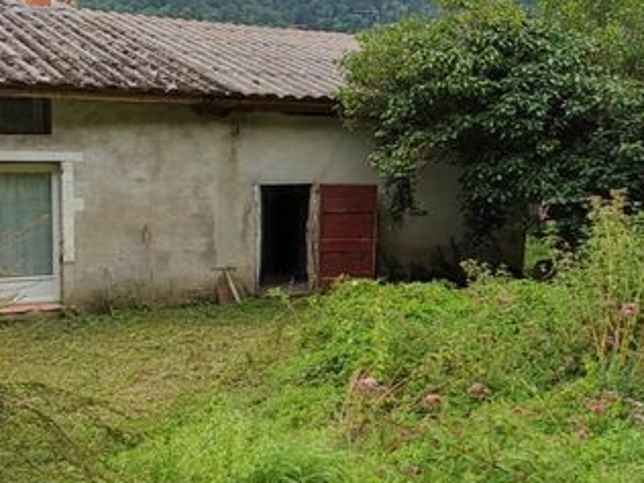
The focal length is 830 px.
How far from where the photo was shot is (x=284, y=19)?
29078 millimetres

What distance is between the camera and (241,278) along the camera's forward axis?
10743 millimetres

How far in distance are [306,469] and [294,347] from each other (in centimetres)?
326

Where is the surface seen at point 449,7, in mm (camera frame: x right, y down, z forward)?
(1602, -2967, 10330)

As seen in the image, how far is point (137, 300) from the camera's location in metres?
10.2

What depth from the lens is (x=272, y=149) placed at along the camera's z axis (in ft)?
35.3

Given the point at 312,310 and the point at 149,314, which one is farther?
the point at 149,314

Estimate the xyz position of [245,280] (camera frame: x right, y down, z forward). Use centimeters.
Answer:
(-91, 48, 1077)

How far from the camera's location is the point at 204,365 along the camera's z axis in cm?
759

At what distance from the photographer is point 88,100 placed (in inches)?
390

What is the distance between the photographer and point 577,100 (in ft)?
31.0

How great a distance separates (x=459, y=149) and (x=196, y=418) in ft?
18.6

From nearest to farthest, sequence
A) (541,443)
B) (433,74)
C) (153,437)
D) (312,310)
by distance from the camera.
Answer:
(541,443), (153,437), (312,310), (433,74)

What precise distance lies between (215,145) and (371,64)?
214 centimetres

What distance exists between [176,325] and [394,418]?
5189 millimetres

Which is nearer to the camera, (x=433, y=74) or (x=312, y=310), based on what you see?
(x=312, y=310)

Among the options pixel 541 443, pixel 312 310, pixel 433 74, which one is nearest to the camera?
pixel 541 443

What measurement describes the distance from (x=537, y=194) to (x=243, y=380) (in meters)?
4.40

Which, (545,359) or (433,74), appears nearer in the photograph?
(545,359)

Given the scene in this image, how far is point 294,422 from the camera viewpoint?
5334 mm

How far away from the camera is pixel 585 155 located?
31.0 feet

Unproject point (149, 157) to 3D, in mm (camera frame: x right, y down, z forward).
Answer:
(-1948, -985, 10268)

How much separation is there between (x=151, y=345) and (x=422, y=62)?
171 inches
